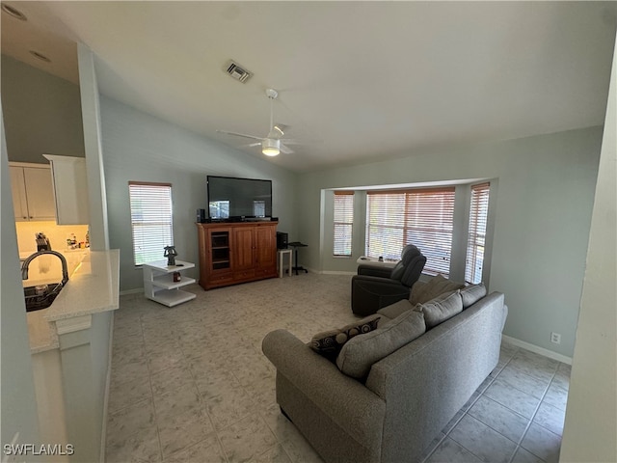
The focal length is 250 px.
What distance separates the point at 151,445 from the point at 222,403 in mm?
510

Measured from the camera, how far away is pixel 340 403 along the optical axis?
1.26 metres

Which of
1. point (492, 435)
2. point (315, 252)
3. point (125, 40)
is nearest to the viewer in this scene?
point (492, 435)

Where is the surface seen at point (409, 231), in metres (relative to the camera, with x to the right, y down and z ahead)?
(2.02, -0.01, 5.00)

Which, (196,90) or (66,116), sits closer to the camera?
(196,90)

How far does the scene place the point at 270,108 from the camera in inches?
128

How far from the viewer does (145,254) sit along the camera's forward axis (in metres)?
4.66

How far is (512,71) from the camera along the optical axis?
1.95 m

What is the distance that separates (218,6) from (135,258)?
424 centimetres

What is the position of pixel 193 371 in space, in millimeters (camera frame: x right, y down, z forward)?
(-1136, 1383, 2463)

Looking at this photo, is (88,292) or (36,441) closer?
(36,441)

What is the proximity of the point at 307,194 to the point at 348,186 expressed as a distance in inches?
51.7

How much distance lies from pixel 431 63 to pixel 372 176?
2.70 meters

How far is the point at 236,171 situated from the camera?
18.0 feet

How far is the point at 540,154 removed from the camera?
2.68 metres

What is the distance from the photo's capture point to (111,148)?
4.17 metres

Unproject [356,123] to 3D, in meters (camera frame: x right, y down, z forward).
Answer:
(0.63, -1.42, 3.29)

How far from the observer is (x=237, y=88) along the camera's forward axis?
2.95 metres

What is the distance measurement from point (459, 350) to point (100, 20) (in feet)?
13.5

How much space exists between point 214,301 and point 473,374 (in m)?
3.67

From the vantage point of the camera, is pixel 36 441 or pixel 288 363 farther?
pixel 288 363

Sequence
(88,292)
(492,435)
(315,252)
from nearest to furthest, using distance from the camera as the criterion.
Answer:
(88,292)
(492,435)
(315,252)

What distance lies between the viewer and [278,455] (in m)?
1.66
